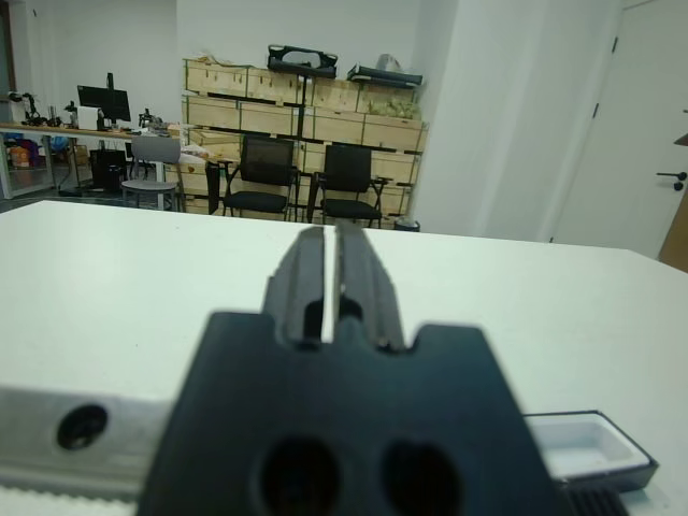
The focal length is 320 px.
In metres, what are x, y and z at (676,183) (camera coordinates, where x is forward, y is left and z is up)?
(1.681, -1.943, 0.423)

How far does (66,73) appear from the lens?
3.351 metres

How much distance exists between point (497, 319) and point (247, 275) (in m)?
0.317

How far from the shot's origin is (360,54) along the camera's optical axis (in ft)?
9.504

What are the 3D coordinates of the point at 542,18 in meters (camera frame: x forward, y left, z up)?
(2.110, -1.479, 1.642)

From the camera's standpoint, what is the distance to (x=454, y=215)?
2593 mm

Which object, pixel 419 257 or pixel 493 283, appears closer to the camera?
pixel 493 283

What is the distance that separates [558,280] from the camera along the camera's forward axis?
54.8 centimetres

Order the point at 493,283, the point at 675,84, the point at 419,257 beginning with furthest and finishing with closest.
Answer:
the point at 675,84
the point at 419,257
the point at 493,283

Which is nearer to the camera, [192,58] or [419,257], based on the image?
[419,257]

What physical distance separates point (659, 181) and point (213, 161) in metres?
2.966

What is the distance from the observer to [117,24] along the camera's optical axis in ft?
10.488

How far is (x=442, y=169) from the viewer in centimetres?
249.1

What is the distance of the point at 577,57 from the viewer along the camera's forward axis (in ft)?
7.075

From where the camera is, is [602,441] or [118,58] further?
[118,58]

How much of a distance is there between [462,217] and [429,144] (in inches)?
25.53

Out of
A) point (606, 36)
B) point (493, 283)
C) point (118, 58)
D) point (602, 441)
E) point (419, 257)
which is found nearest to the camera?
point (602, 441)

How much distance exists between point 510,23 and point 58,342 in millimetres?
2935

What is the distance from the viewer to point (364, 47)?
2.880m

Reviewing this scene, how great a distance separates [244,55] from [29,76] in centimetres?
254.9

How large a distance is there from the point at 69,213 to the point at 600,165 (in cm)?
289.4

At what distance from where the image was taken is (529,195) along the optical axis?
2.473 meters

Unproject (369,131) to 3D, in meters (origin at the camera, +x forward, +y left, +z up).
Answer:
(2.604, -0.362, 1.052)
